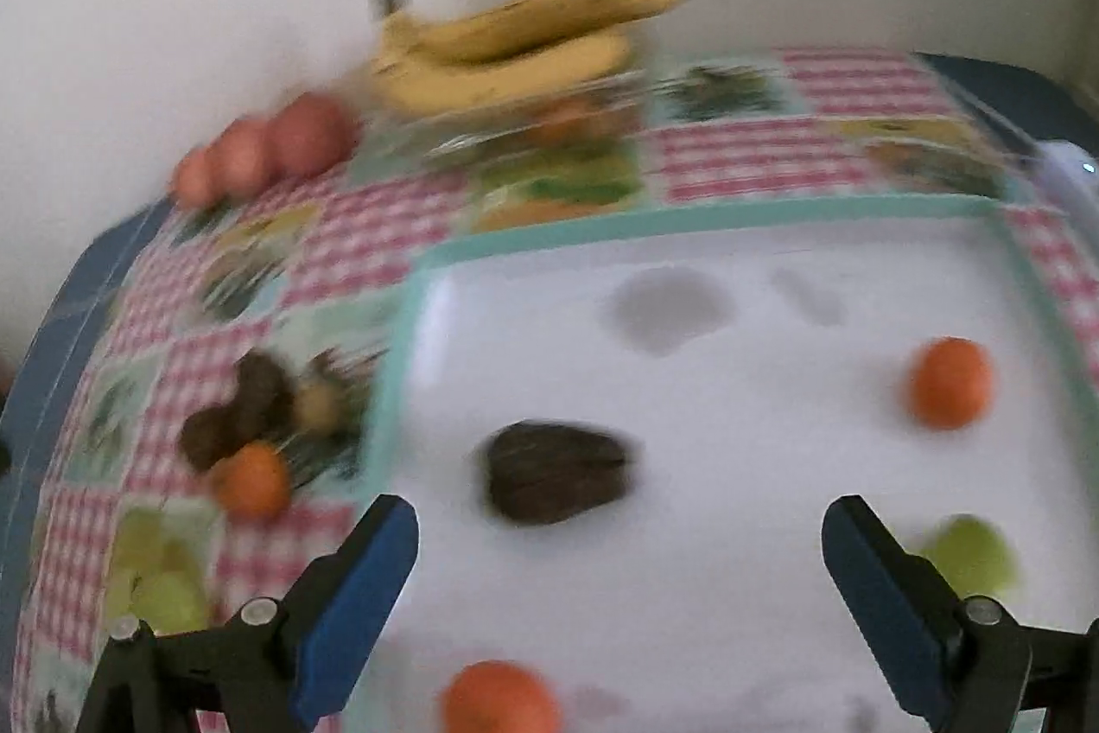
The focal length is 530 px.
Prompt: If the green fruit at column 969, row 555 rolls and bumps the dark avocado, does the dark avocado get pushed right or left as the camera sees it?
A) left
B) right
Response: A

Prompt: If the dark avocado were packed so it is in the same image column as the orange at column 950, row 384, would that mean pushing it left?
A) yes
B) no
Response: B

